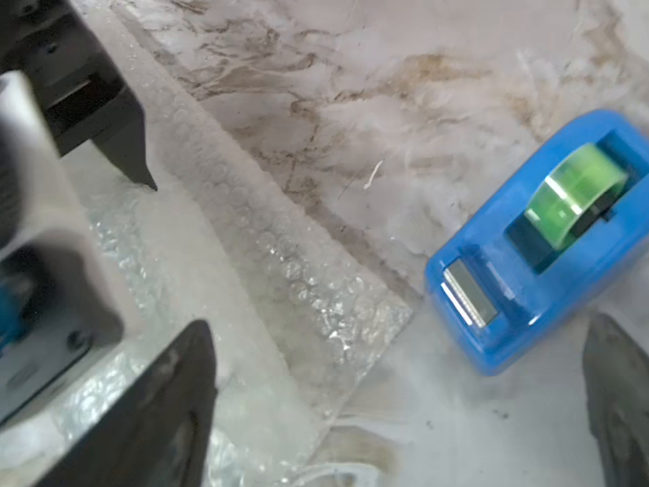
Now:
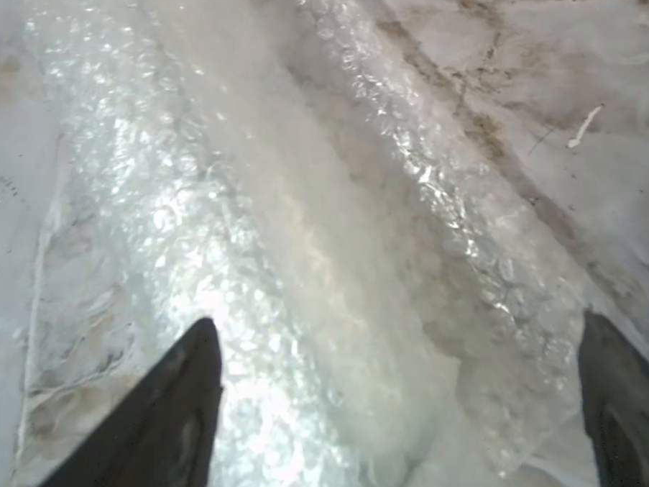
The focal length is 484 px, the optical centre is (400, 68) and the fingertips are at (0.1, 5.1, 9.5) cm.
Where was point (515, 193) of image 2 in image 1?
[322, 227]
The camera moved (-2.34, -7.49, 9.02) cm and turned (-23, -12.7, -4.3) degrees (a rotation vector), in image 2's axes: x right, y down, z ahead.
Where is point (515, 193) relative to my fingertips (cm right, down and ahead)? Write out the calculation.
In image 1: (322, 227)
Lens distortion: small
Without the rotation = (322, 227) rotated by (23, 12.7, 4.3) degrees = (428, 24)
Shift in y = 24 - 193 = -169 px
Pixels from centre = 24 - 68 = -44 px
Depth = (focal length * move down - pixels from centre * move ahead) / shift = (484 * (-7.49) - (-44) * 9.02) / (-169) = (-3625.16 - (-396.88)) / (-169) = -3228.28 / (-169) = 19.1 cm
Right of the camera: about 4.5 cm
Down from the camera: about 4.6 cm
Offset = (right, down, depth) - fingertips = (4.5, 4.6, 19.1) - (0.1, 5.1, 9.5) = (4.4, -0.5, 9.6) cm
If I closed now, would that point be between the fingertips? no
